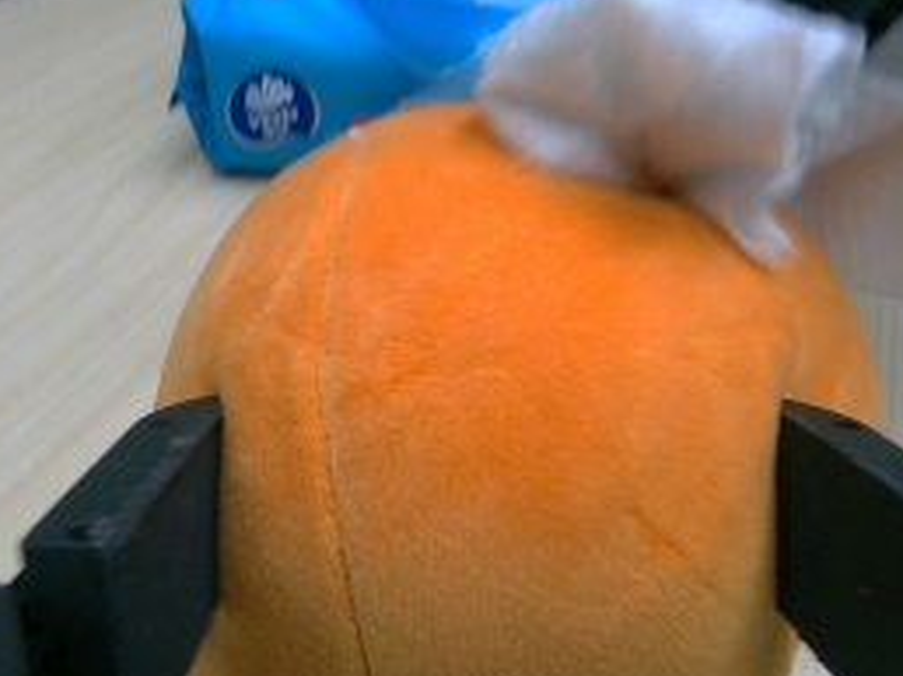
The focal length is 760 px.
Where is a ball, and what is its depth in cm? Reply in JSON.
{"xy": [505, 499], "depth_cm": 7.6}
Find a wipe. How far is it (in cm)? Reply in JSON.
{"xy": [680, 92], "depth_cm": 9.6}
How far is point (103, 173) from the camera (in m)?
0.319
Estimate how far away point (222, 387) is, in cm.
8.7
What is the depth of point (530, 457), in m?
0.077
